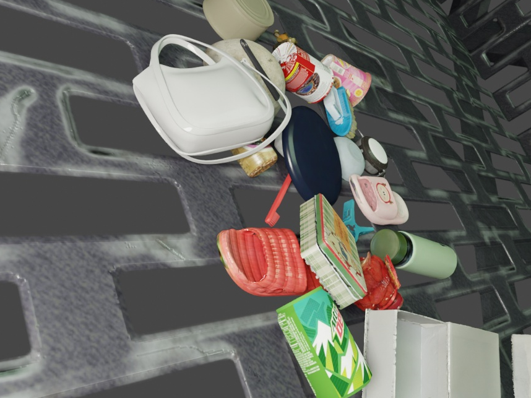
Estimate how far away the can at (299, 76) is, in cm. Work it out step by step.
Edges: (272, 52), (329, 91)
Physical size across the line of sight ≈ 14.3 cm
Size in pixels = √((329 - 272)² + (91 - 52)²) = 69 px
Focal length ≈ 570 px
Distance from the camera = focal length · physical size / size in pixels = 570 · 14.3 / 69 = 118.1 cm
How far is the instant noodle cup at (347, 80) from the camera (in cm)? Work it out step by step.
Edges: (328, 54), (360, 101)
Physical size across the line of sight ≈ 13.5 cm
Size in pixels = √((360 - 328)² + (101 - 54)²) = 57 px
Distance from the camera = focal length · physical size / size in pixels = 570 · 13.5 / 57 = 135.0 cm
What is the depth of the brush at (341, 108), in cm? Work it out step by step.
Edges: (334, 85), (347, 137)
Physical size across the line of sight ≈ 12.0 cm
Size in pixels = √((347 - 334)² + (137 - 85)²) = 54 px
Distance from the camera = focal length · physical size / size in pixels = 570 · 12.0 / 54 = 126.7 cm
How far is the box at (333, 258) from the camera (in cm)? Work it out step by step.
Edges: (300, 205), (364, 296)
Physical size across the line of sight ≈ 17.7 cm
Size in pixels = √((364 - 300)² + (296 - 205)²) = 111 px
Distance from the camera = focal length · physical size / size in pixels = 570 · 17.7 / 111 = 90.9 cm
